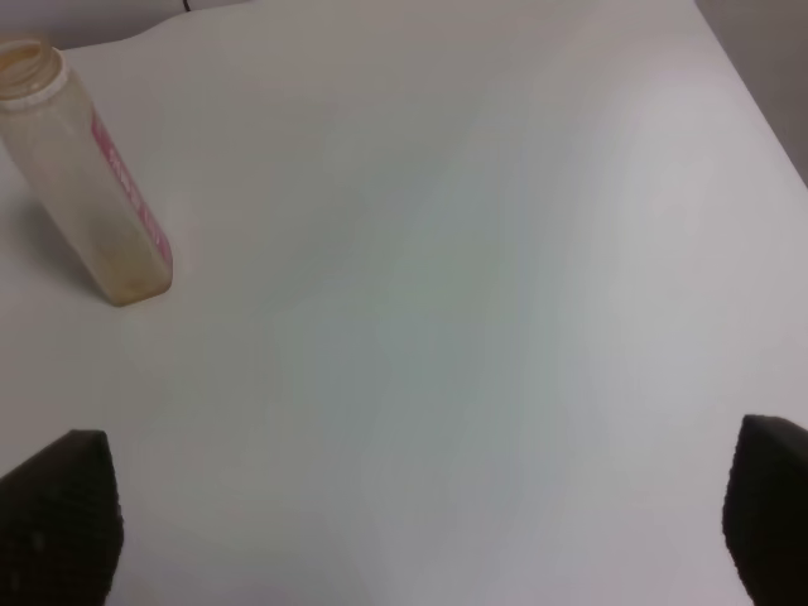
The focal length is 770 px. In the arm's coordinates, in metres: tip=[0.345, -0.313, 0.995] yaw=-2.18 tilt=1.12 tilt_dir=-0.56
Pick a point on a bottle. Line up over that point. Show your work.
Bottle: at (54, 135)
Spot straight below the gripper: below the image
Gap right in the image ≈ -0.158 m
Gap up in the image ≈ 0.225 m
Image right, in the arm's axes = (cos(yaw), sin(yaw)) = (cos(-2.18), sin(-2.18)) = (-0.572, -0.820)
Image up, in the arm's axes = (-sin(yaw), cos(yaw)) = (0.820, -0.572)
Move = gap right × image right + gap up × image up = -0.158 × (-0.572, -0.820) + 0.225 × (0.820, -0.572) = (0.275, 0.001) m
New position = tip + move = (0.345, -0.313) + (0.275, 0.001) = (0.620, -0.312) m
Length of the move = √(0.275² + 0.001²) = 0.275 m
Lined up to begin with (within 0.02 m)? 0.275 ≥ 0.02, so no
